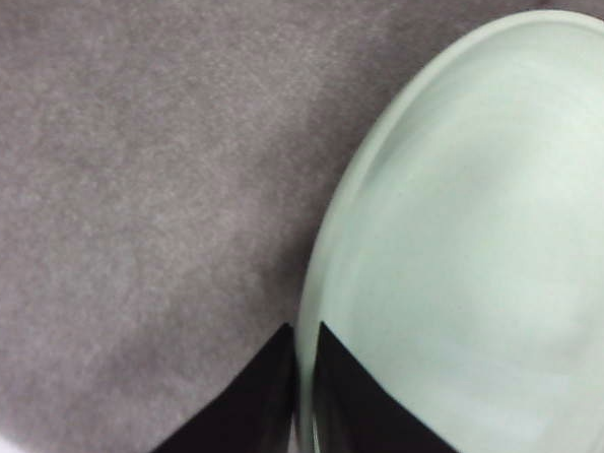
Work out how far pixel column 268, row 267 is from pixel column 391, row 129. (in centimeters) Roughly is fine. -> 7 cm
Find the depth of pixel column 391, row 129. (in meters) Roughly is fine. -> 0.13 m
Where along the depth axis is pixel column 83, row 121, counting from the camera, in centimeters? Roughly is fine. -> 15 cm
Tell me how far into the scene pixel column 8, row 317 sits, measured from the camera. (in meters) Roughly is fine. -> 0.15 m
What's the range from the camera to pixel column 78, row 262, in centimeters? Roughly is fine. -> 15 cm
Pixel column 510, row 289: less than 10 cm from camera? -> no
